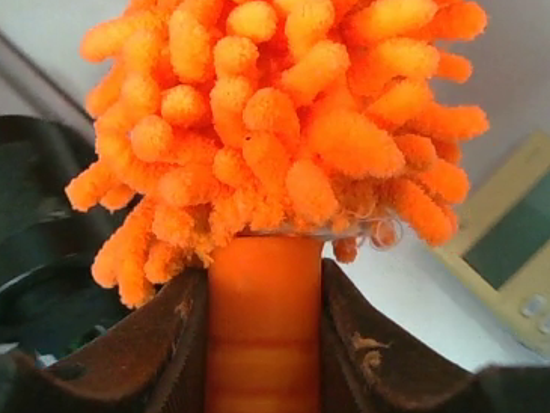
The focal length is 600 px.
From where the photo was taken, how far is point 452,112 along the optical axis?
0.121 m

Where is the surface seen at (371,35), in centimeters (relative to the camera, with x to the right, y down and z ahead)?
(1.8, -3.2, 11.1)

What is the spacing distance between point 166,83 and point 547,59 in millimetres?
240

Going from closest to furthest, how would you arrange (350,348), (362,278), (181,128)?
1. (350,348)
2. (181,128)
3. (362,278)

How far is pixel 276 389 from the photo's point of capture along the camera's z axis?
4.34 inches

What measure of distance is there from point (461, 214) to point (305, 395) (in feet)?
0.628

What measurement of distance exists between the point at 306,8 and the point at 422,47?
0.073 feet

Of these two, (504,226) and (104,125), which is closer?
(104,125)

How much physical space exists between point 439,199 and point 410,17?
38 mm

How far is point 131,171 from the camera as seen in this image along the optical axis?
11.4 cm

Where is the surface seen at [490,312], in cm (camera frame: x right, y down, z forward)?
(10.3, 5.1, 28.5)

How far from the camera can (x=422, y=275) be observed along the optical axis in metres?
0.297

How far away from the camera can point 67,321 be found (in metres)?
0.237

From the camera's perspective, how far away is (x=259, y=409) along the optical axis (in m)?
0.110

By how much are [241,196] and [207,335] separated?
2.7 cm

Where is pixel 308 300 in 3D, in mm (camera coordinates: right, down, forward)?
(6, 18, 117)

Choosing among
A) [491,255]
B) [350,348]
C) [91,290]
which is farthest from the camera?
[491,255]

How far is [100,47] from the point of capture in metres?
0.125

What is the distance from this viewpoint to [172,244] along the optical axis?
0.117 m

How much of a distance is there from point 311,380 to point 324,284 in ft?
0.064

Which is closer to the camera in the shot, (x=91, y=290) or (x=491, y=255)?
(x=91, y=290)

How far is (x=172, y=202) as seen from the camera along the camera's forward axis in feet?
0.360
